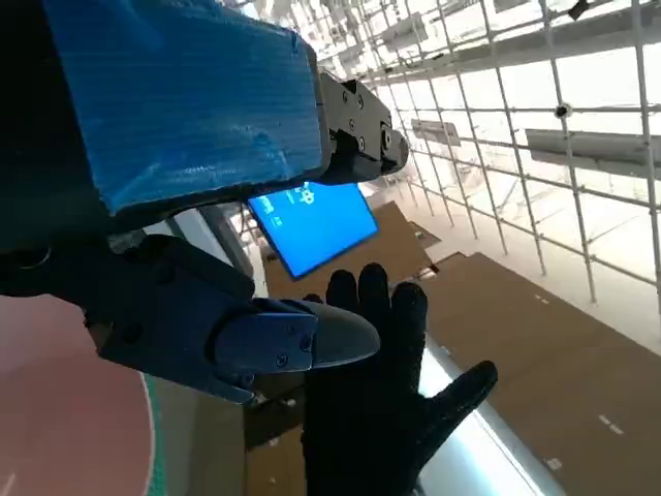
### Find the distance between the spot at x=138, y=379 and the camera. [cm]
31.0 cm

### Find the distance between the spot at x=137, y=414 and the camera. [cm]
29.8 cm

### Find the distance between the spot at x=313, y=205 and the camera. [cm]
127.3 cm

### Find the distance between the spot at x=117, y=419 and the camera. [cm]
29.5 cm

